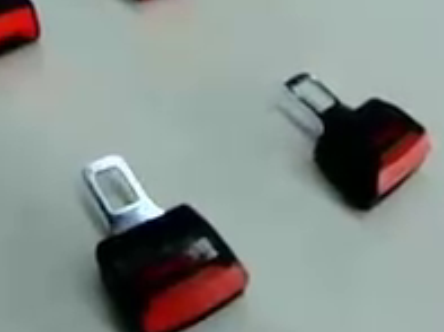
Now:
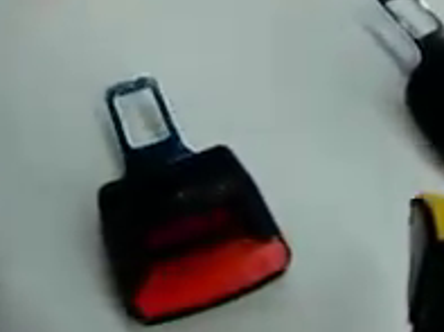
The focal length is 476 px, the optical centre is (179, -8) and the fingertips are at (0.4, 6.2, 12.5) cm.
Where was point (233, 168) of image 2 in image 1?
[195, 218]
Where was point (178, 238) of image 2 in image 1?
[165, 271]
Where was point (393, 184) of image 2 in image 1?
[309, 225]
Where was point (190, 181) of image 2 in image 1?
[166, 230]
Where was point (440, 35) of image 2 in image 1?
[337, 108]
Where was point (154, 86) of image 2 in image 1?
[121, 164]
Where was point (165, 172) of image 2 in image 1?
[144, 227]
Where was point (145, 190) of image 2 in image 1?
[133, 241]
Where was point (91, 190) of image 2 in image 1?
[88, 250]
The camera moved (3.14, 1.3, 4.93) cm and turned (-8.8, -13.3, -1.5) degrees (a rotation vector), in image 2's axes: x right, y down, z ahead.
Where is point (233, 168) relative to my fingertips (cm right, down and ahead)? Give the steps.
Same point in image 1: (195, 218)
Lens distortion: significant, but it mostly cancels in the depth
With the camera's turn undone = (195, 218) rotated by (8.8, 13.3, 1.5) degrees = (299, 141)
Disparity in x = 299 − 233 = 66 px
Pixels from centre = 299 − 179 = 120 px
Depth = (focal length × move right − pixels from centre × move ahead) ÷ disparity = (476 × 3.14 − 120 × 4.93) ÷ 66 = (1494.64 − 591.6) ÷ 66 = 903.04 ÷ 66 = 13.7 cm
Right of the camera ≈ 1.6 cm
Down from the camera ≈ 5.3 cm
From the fingertips = (right, down, depth) − fingertips = (1.6, 5.3, 13.7) − (0.4, 6.2, 12.5) = (1.2, -0.9, 1.2) cm
Between the fingers? maybe
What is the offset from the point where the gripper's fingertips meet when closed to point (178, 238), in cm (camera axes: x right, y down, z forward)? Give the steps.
Same point in image 1: (165, 271)
Lens distortion: significant, but it mostly cancels in the depth
With the camera's turn undone = (165, 271) rotated by (8.8, 13.3, 1.5) degrees = (268, 185)
Disparity in x = 268 − 178 = 90 px
Pixels from centre = 268 − 179 = 89 px
Depth = (focal length × move right − pixels from centre × move ahead) ÷ disparity = (476 × 3.14 − 89 × 4.93) ÷ 90 = (1494.64 − 438.77) ÷ 90 = 1055.87 ÷ 90 = 11.7 cm
Right of the camera ≈ 0.0 cm
Down from the camera ≈ 6.7 cm
From the fingertips = (right, down, depth) − fingertips = (0.0, 6.7, 11.7) − (0.4, 6.2, 12.5) = (-0.4, 0.5, -0.8) cm
Between the fingers? yes
